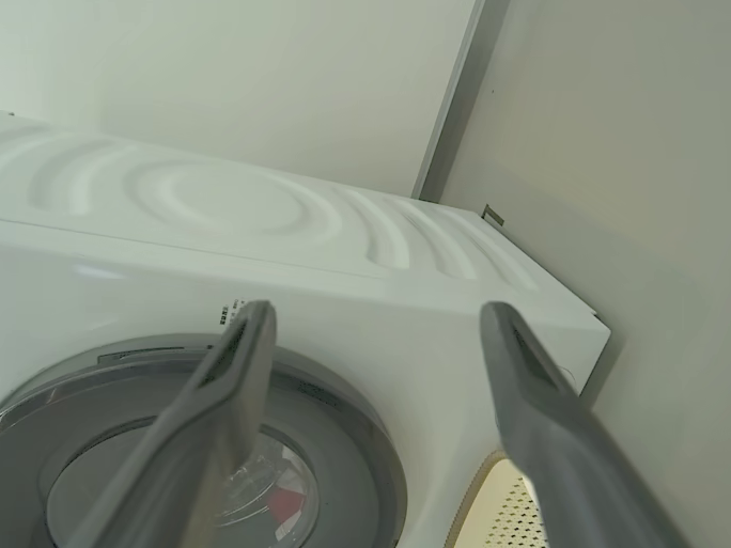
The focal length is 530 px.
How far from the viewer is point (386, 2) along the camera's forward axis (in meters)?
1.010

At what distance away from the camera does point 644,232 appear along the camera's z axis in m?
0.658

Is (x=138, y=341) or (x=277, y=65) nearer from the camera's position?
(x=138, y=341)

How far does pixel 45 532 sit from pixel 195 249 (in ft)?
1.210

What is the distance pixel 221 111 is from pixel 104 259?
626 millimetres

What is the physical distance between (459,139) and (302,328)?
82.4 centimetres

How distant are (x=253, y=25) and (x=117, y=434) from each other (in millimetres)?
752

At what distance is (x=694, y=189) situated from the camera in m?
0.605

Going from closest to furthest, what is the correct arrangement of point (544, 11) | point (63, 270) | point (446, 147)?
point (63, 270) → point (544, 11) → point (446, 147)

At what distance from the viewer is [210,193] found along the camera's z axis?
71.9 centimetres

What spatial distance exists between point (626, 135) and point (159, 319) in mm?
631

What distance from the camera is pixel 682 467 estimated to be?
0.539 metres

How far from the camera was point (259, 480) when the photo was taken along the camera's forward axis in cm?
69.6

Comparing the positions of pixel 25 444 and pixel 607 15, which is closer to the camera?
pixel 25 444

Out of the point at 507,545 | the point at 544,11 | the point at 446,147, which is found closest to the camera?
the point at 507,545

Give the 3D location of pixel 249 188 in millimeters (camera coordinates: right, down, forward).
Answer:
(-173, -128, 793)

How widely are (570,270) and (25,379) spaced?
69.0cm

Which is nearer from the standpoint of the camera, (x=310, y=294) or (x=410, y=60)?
(x=310, y=294)

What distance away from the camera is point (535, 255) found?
85.6cm

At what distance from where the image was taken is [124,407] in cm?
50.1

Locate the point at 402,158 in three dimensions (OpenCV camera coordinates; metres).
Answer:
(0.077, -0.248, 1.148)

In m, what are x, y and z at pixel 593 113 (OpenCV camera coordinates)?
(0.334, -0.236, 0.794)

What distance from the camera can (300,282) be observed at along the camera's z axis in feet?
1.711
